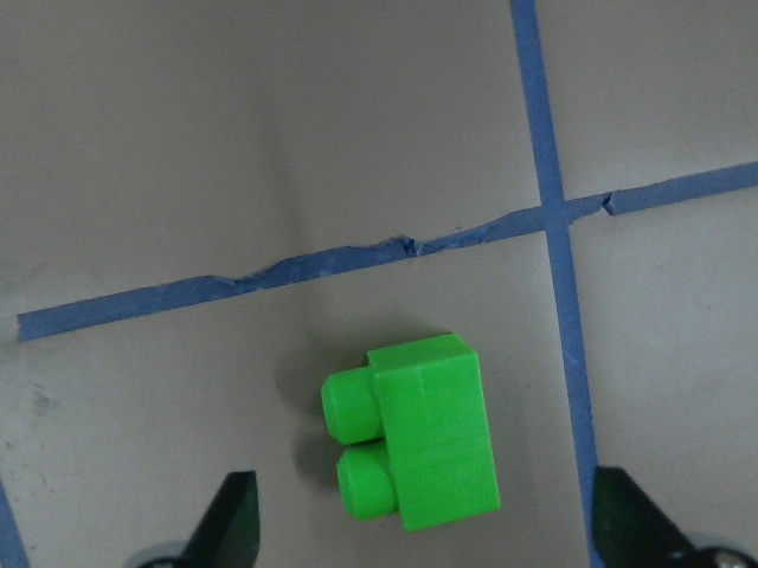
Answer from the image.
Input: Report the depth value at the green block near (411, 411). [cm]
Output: ~19 cm
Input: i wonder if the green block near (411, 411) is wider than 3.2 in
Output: nope
